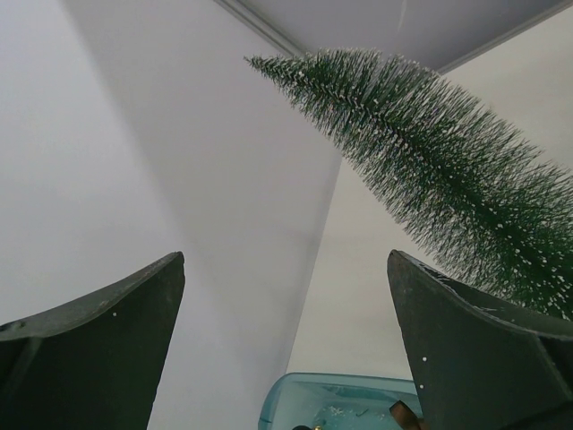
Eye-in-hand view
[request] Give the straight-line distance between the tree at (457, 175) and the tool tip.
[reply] ~174 mm.
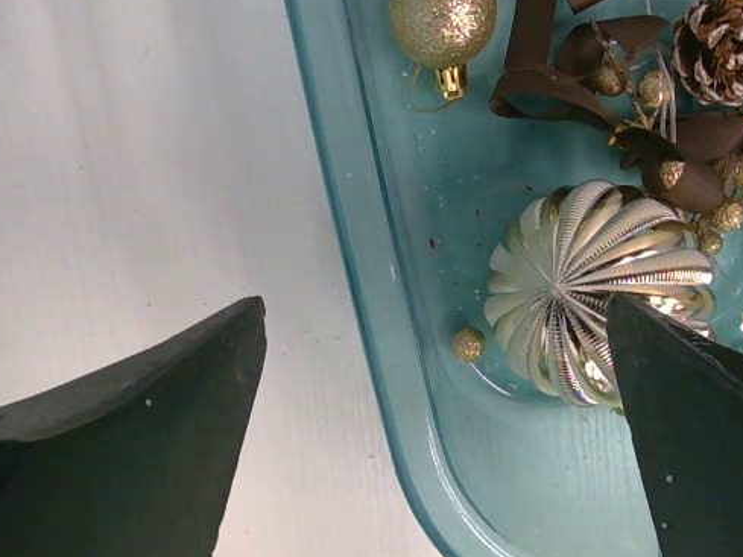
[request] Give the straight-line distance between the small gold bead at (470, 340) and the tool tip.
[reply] ~85 mm.
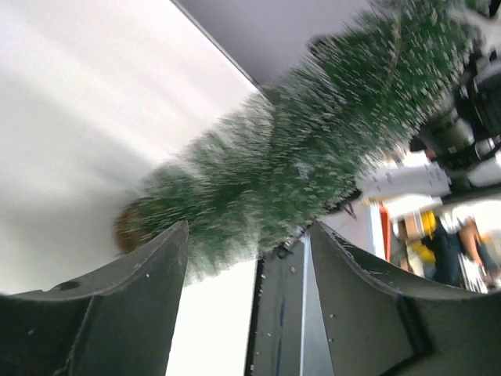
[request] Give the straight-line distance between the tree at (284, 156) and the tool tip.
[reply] ~72 mm.
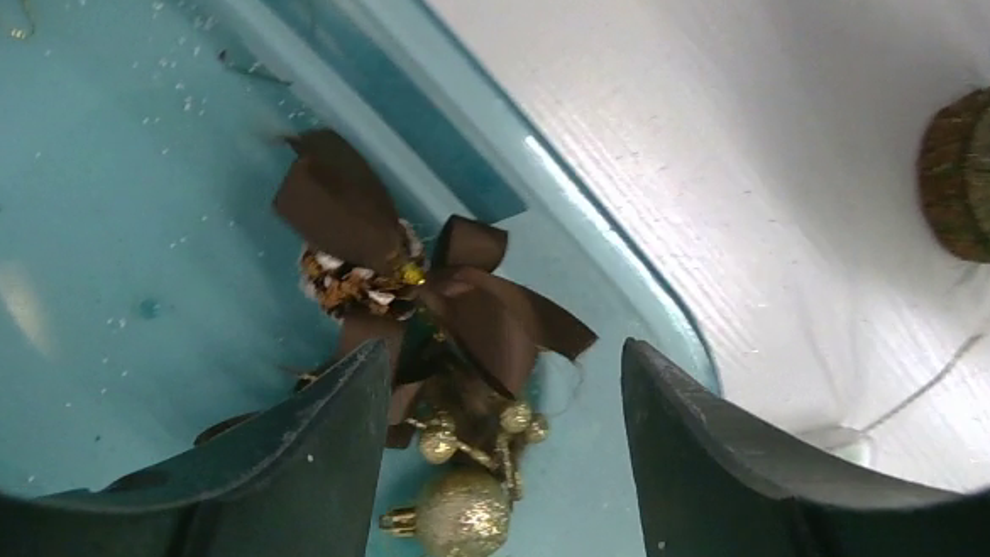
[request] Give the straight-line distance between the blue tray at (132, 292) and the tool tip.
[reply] ~160 mm.
